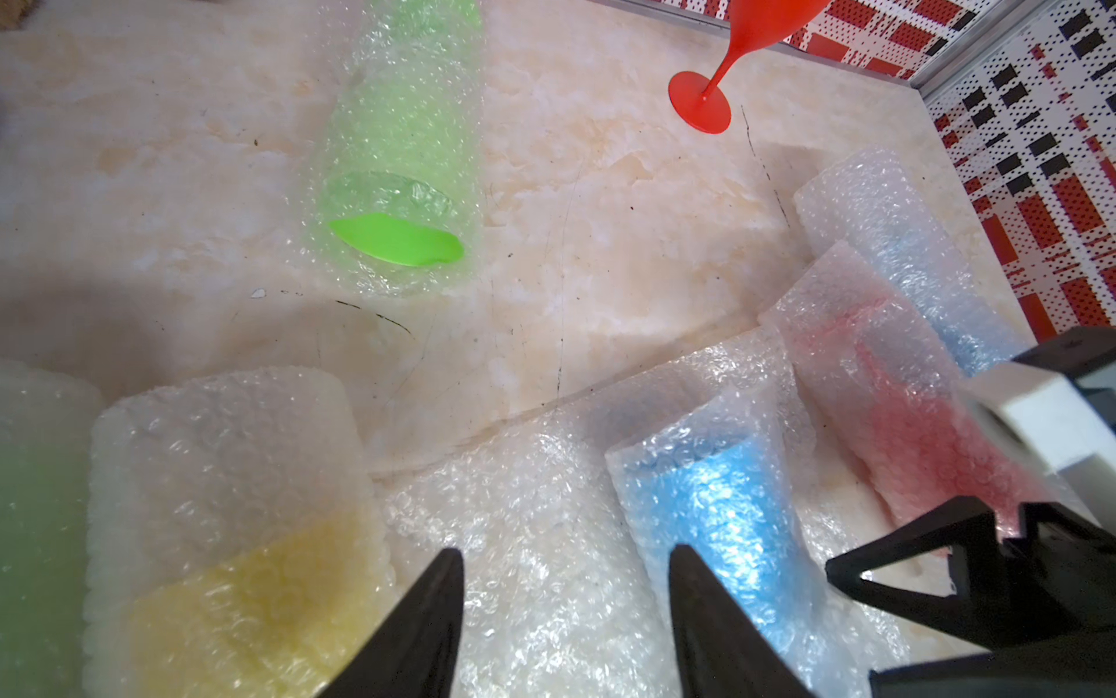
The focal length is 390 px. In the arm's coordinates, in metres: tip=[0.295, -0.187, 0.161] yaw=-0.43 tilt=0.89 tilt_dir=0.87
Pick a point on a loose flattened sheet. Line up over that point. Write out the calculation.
Loose flattened sheet: pixel (531, 513)
Where the gripper would land: (486, 534)
Offset right in the image ≈ 0.026 m
Offset up in the image ≈ 0.011 m
Image right, in the arm's axes = (cos(yaw), sin(yaw)) = (cos(-0.43), sin(-0.43)) = (0.909, -0.417)
Image up, in the arm's axes = (-sin(yaw), cos(yaw)) = (0.417, 0.909)
Move = offset right * image right + offset up * image up = 0.026 * (0.909, -0.417) + 0.011 * (0.417, 0.909) = (0.028, -0.001) m
Goal = tip + move = (0.295, -0.187) + (0.028, -0.001) = (0.323, -0.188) m
Length of the move = sqrt(0.028^2 + (-0.001)^2) = 0.028 m
Lined up before moving (within 0.02 m)? 0.028 >= 0.02, so no
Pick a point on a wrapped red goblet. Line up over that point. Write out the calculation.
Wrapped red goblet: pixel (905, 410)
Where the gripper would land: (486, 534)
Offset right in the image ≈ 0.280 m
Offset up in the image ≈ 0.071 m
Image right, in the arm's axes = (cos(yaw), sin(yaw)) = (cos(-0.43), sin(-0.43)) = (0.909, -0.417)
Image up, in the arm's axes = (-sin(yaw), cos(yaw)) = (0.417, 0.909)
Move = offset right * image right + offset up * image up = 0.280 * (0.909, -0.417) + 0.071 * (0.417, 0.909) = (0.284, -0.052) m
Goal = tip + move = (0.295, -0.187) + (0.284, -0.052) = (0.579, -0.239) m
Length of the move = sqrt(0.284^2 + (-0.052)^2) = 0.289 m
Lined up before moving (within 0.02 m)? 0.289 >= 0.02, so no
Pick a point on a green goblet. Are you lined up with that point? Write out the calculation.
Green goblet: pixel (399, 122)
Where the gripper would land: (486, 534)
Offset right in the image ≈ -0.067 m
Offset up in the image ≈ 0.185 m
Image right, in the arm's axes = (cos(yaw), sin(yaw)) = (cos(-0.43), sin(-0.43)) = (0.909, -0.417)
Image up, in the arm's axes = (-sin(yaw), cos(yaw)) = (0.417, 0.909)
Move = offset right * image right + offset up * image up = -0.067 * (0.909, -0.417) + 0.185 * (0.417, 0.909) = (0.016, 0.196) m
Goal = tip + move = (0.295, -0.187) + (0.016, 0.196) = (0.311, 0.009) m
Length of the move = sqrt(0.016^2 + 0.196^2) = 0.197 m
Lined up (within 0.02 m)? 0.197 >= 0.02, so no
